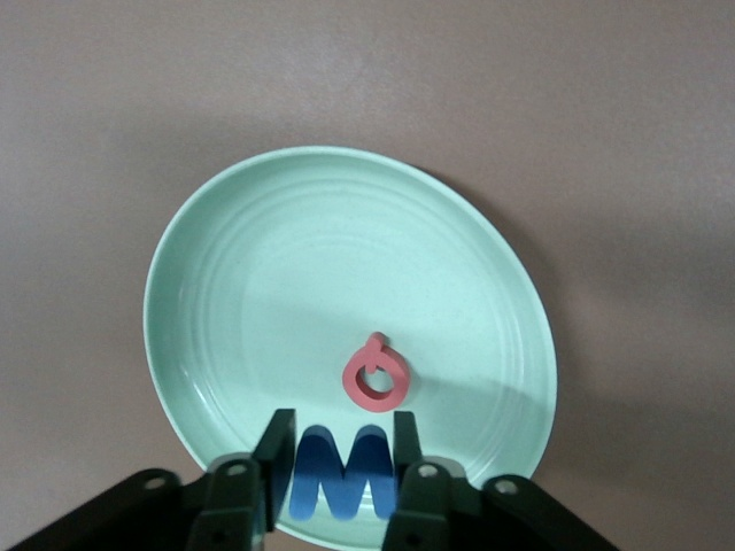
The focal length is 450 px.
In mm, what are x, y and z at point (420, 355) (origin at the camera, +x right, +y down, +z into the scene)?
(24, 35, 211)

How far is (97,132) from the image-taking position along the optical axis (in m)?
0.239

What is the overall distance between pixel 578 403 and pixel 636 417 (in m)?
0.024

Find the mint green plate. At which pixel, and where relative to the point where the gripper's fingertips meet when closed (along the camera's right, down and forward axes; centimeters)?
(253,265), offset (-5.0, -7.0, 6.2)

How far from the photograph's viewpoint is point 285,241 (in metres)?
0.217

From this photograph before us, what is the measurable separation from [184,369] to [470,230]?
6.73 inches

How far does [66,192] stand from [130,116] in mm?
67

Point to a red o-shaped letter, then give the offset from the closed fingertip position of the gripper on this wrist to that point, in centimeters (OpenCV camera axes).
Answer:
[374, 379], offset (1.2, -1.3, 5.5)

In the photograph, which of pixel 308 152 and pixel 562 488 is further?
pixel 562 488

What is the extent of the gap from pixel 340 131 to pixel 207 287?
10.6cm

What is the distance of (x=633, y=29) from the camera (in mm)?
160

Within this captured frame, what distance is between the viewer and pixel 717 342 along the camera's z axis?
0.177 m

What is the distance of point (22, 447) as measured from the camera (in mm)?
330

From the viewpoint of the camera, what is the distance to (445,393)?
211mm

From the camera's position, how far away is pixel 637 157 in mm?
169

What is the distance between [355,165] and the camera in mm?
183

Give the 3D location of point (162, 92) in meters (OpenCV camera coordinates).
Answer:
(-0.104, -0.094, 0.221)

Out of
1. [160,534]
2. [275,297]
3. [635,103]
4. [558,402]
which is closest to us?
[160,534]

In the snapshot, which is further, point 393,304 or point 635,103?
point 393,304
